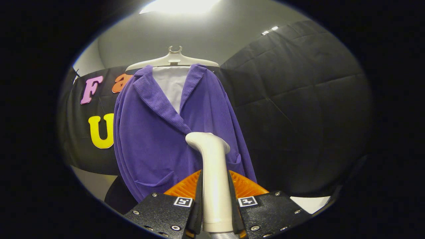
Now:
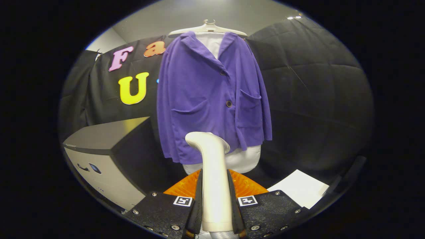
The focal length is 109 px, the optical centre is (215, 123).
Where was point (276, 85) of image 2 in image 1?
[254, 122]
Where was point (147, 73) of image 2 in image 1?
[113, 116]
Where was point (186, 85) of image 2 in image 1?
[142, 155]
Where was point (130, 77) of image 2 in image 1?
[98, 117]
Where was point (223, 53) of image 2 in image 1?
[187, 103]
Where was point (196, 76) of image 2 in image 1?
[153, 141]
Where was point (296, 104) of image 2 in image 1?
[279, 140]
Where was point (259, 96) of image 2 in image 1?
[240, 155]
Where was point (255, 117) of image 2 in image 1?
hidden
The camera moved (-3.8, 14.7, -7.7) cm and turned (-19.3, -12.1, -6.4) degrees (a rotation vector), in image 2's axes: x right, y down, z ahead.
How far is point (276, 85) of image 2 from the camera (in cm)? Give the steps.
Same point in image 1: (254, 122)
Lens distortion: too large to triangulate
Depth by eye ≈ 74.8 cm
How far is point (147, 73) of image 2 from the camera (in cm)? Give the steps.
Same point in image 1: (113, 116)
Lens distortion: too large to triangulate
Depth by eye ≈ 78.5 cm
